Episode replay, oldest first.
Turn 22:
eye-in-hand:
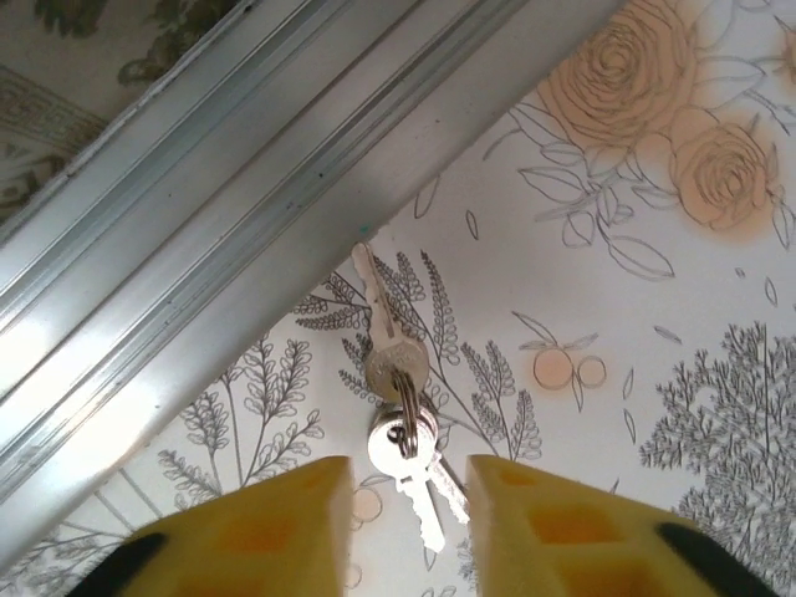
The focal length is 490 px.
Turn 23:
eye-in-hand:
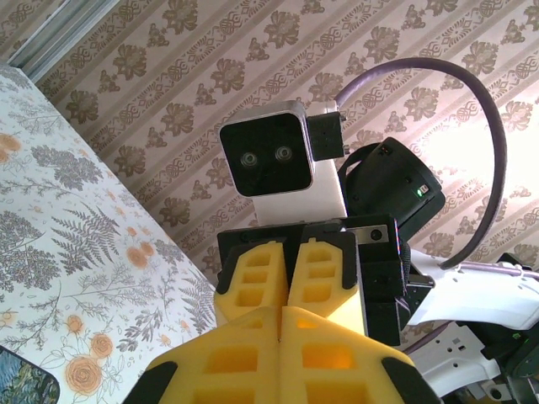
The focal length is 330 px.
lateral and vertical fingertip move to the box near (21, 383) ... 6.5 inches left, then 5.0 inches down
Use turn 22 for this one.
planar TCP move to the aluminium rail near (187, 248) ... 2.2 inches left, then 1.2 inches up
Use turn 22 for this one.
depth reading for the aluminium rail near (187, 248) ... 4.8 inches
